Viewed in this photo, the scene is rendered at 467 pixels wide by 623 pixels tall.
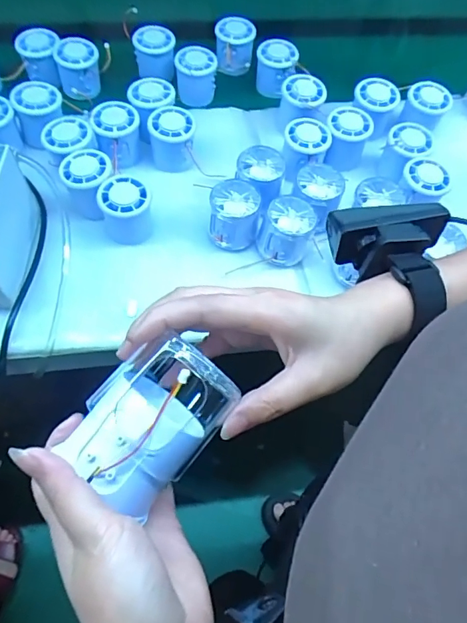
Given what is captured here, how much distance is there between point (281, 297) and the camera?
232mm

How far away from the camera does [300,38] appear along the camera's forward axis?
749 mm

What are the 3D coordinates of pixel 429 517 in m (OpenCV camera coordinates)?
(0.057, 0.060, 0.136)

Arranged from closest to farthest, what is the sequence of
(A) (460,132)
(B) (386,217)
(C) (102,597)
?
(C) (102,597) → (B) (386,217) → (A) (460,132)

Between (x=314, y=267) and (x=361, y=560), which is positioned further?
(x=314, y=267)

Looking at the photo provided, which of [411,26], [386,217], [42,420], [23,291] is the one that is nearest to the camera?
[386,217]

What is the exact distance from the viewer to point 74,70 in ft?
1.99

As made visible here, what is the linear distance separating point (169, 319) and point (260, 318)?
1.70 inches

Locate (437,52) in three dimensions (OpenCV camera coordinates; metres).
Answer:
(0.355, -0.451, 0.817)

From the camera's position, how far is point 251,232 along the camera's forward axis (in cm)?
53.9

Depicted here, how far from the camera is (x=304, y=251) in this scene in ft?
1.73

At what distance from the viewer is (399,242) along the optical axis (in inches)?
10.83

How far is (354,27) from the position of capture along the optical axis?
76.3 centimetres

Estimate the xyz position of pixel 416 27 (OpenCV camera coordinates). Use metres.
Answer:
(0.307, -0.475, 0.784)

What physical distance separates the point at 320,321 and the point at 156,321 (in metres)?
0.08

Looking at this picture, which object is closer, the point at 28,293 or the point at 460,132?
the point at 28,293

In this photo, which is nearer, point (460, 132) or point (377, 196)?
point (377, 196)

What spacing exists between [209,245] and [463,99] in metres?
0.42

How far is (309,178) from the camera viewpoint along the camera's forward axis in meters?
0.52

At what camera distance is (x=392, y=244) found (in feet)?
0.91

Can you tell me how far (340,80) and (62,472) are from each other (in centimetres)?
86.5

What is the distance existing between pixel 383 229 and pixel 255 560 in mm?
895

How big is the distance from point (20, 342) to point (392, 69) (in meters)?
0.78
